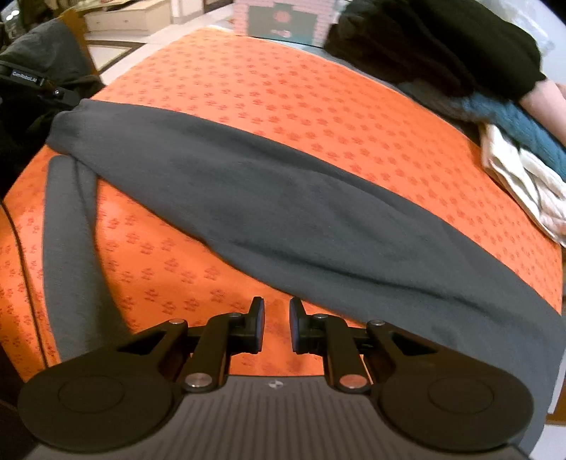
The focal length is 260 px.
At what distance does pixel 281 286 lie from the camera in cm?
19.5

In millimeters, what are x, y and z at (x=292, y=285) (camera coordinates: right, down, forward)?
(12, 35, 192)

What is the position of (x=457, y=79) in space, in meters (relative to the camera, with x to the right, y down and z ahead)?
(0.249, -0.218, 0.245)

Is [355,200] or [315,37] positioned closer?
[355,200]

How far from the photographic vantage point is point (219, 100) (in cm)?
27.9

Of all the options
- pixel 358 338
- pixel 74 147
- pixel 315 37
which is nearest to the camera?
pixel 358 338

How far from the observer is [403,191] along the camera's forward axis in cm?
25.5

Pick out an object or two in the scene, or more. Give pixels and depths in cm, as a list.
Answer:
- dark grey garment (269,205): 21.5 cm
- long sleeve (67,248): 17.0 cm
- orange flower-patterned cloth (283,99): 28.9 cm

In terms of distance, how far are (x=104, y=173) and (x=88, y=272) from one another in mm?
106

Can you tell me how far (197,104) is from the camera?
0.27 meters

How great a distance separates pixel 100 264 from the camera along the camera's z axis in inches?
7.20

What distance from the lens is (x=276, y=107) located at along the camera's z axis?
0.28m

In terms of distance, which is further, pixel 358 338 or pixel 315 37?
pixel 315 37

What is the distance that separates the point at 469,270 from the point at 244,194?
0.23 m

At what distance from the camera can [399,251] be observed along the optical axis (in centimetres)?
20.9

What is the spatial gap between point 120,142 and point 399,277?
29.4cm

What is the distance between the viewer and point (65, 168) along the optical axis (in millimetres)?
206

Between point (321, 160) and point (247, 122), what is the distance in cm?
9.8
